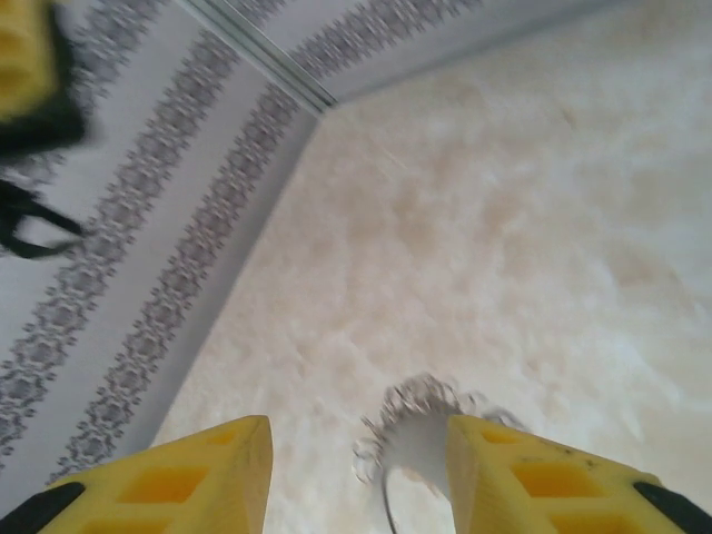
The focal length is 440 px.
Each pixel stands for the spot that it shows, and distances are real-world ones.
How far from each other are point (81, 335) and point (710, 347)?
76.4 centimetres

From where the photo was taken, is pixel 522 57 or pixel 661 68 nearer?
pixel 661 68

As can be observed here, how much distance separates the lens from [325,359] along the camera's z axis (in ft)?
1.536

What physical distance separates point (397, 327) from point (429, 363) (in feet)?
0.188

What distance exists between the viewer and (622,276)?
0.277m

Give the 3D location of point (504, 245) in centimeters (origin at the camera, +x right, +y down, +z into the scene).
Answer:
(12.1, -2.2, 35.8)

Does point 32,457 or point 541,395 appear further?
point 32,457

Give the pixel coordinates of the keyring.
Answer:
(423, 427)

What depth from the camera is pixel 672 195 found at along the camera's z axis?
27.6 centimetres

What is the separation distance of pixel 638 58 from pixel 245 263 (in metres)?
0.648

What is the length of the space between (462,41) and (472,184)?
253 mm

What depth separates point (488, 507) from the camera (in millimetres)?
65

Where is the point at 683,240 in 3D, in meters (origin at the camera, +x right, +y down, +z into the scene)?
(0.196, -0.018, 0.259)

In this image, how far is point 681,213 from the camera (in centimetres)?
26.7

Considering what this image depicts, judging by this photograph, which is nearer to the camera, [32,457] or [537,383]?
[537,383]

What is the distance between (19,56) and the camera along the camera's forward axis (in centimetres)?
11.0

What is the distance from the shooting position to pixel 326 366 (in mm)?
461

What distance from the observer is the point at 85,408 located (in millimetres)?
690
